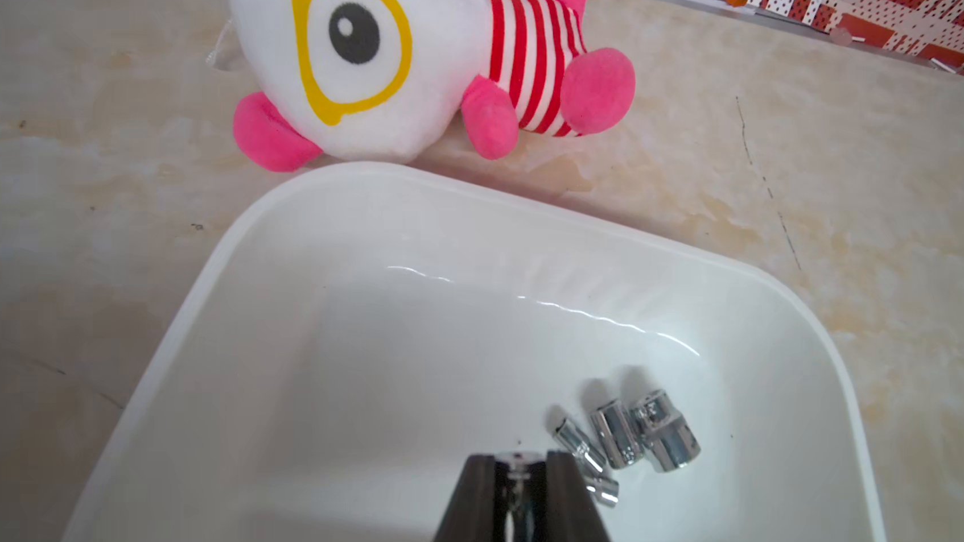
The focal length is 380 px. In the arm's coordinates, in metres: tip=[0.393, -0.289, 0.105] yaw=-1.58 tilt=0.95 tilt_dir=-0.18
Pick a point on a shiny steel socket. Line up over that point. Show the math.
Shiny steel socket: pixel (517, 505)
Where the gripper would land: (517, 474)
Gap right in the image: about -0.004 m
Gap up in the image: about -0.005 m
Image right, in the arm's axes = (cos(yaw), sin(yaw)) = (cos(-1.58), sin(-1.58)) = (-0.009, -1.000)
Image up, in the arm's axes = (-sin(yaw), cos(yaw)) = (1.000, -0.009)
Move = gap right * image right + gap up * image up = -0.004 * (-0.009, -1.000) + (-0.005) * (1.000, -0.009) = (-0.005, 0.004) m
Goal = tip + move = (0.393, -0.289) + (-0.005, 0.004) = (0.388, -0.285) m
Length of the move = sqrt((-0.005)^2 + 0.004^2) = 0.006 m
Already lined up (within 0.02 m)? 0.006 < 0.02, so yes
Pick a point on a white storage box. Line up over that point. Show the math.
White storage box: pixel (379, 173)
Where the gripper would land: (517, 474)
Gap right in the image: about -0.050 m
Gap up in the image: about 0.097 m
Image right, in the arm's axes = (cos(yaw), sin(yaw)) = (cos(-1.58), sin(-1.58)) = (-0.009, -1.000)
Image up, in the arm's axes = (-sin(yaw), cos(yaw)) = (1.000, -0.009)
Move = gap right * image right + gap up * image up = -0.050 * (-0.009, -1.000) + 0.097 * (1.000, -0.009) = (0.097, 0.049) m
Goal = tip + move = (0.393, -0.289) + (0.097, 0.049) = (0.490, -0.240) m
Length of the move = sqrt(0.097^2 + 0.049^2) = 0.109 m
Already lined up (within 0.02 m)? 0.109 >= 0.02, so no
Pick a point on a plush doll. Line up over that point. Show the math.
Plush doll: pixel (414, 37)
Where the gripper would land: (517, 474)
Gap right in the image: about -0.044 m
Gap up in the image: about 0.162 m
Image right, in the arm's axes = (cos(yaw), sin(yaw)) = (cos(-1.58), sin(-1.58)) = (-0.009, -1.000)
Image up, in the arm's axes = (-sin(yaw), cos(yaw)) = (1.000, -0.009)
Move = gap right * image right + gap up * image up = -0.044 * (-0.009, -1.000) + 0.162 * (1.000, -0.009) = (0.162, 0.043) m
Goal = tip + move = (0.393, -0.289) + (0.162, 0.043) = (0.555, -0.246) m
Length of the move = sqrt(0.162^2 + 0.043^2) = 0.168 m
Already lined up (within 0.02 m)? 0.168 >= 0.02, so no
